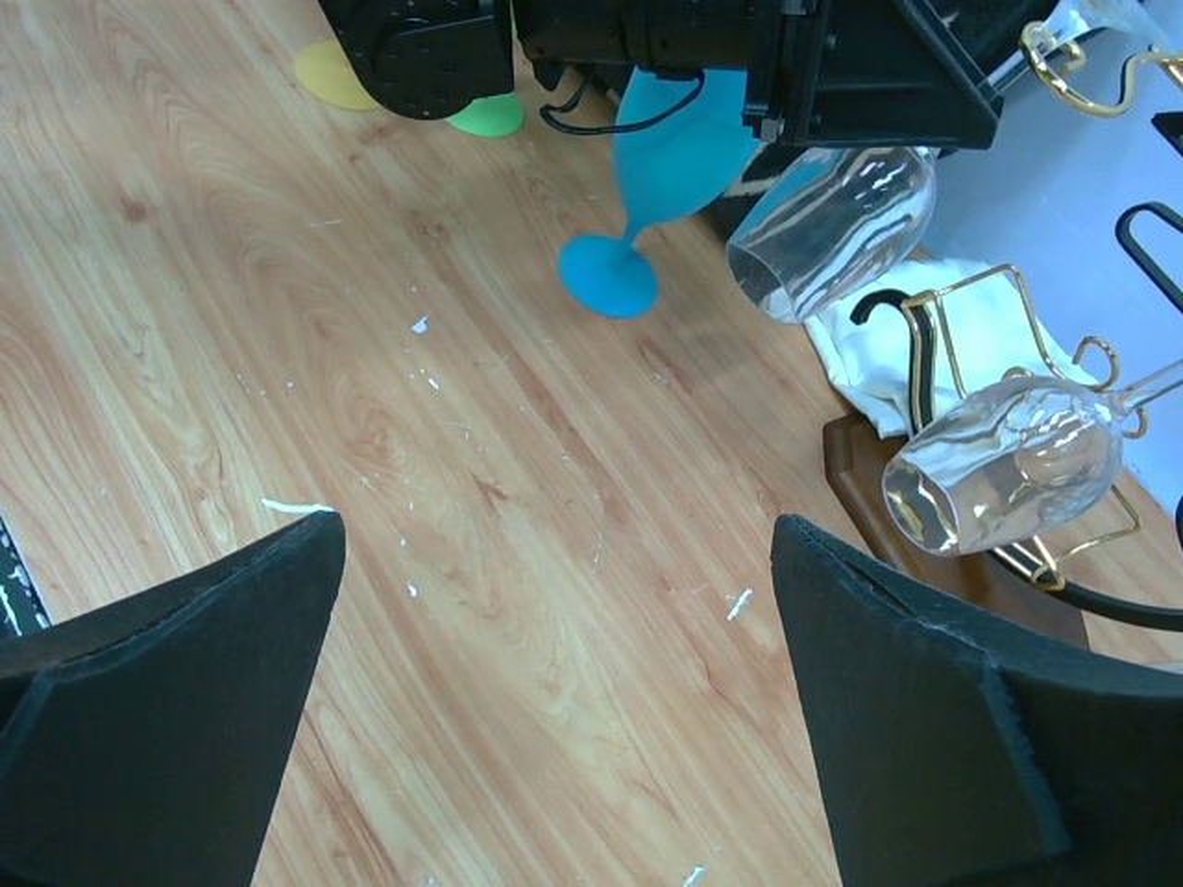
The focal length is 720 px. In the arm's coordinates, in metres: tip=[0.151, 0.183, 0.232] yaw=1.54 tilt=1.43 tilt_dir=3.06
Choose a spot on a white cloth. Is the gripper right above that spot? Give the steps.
White cloth: at (864, 359)
Spot straight below the gripper: (410, 721)
Offset right in the image ≈ 0.296 m
Offset up in the image ≈ 0.268 m
Image right, in the arm's axes = (cos(yaw), sin(yaw)) = (cos(1.54), sin(1.54)) = (0.031, 1.000)
Image up, in the arm's axes = (-sin(yaw), cos(yaw)) = (-1.000, 0.031)
Move = offset right × image right + offset up × image up = 0.296 × (0.031, 1.000) + 0.268 × (-1.000, 0.031) = (-0.259, 0.304) m
Goal = tip + move = (0.151, 0.183) + (-0.259, 0.304) = (-0.108, 0.487) m
Length of the move = √((-0.259)² + 0.304²) = 0.399 m
Lined up (within 0.02 m)? 0.399 ≥ 0.02, so no
